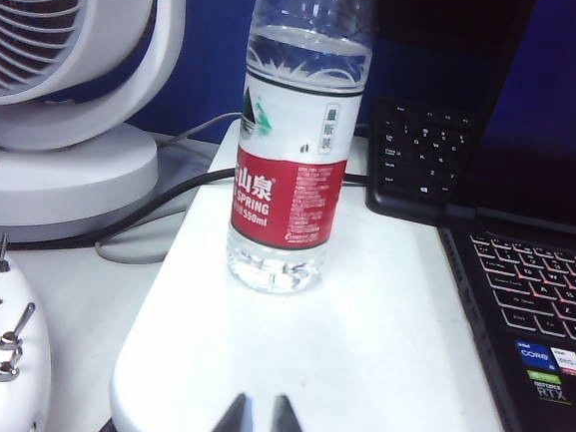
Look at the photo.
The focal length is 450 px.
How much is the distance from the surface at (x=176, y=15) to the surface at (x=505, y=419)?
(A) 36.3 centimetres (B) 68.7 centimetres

A

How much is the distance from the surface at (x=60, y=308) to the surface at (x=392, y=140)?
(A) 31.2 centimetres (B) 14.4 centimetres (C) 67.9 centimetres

A

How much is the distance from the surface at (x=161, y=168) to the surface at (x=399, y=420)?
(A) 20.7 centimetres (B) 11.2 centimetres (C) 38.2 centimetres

C

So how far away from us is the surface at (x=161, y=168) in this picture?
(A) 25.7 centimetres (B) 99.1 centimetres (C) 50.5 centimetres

C

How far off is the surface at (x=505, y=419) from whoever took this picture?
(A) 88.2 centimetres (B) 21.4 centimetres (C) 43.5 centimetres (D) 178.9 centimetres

B

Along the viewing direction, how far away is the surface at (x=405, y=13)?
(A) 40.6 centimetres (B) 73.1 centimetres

A

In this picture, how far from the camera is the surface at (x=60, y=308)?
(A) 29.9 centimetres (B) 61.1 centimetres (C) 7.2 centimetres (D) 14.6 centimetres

A

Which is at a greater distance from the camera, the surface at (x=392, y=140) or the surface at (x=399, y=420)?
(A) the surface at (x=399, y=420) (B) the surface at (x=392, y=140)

B

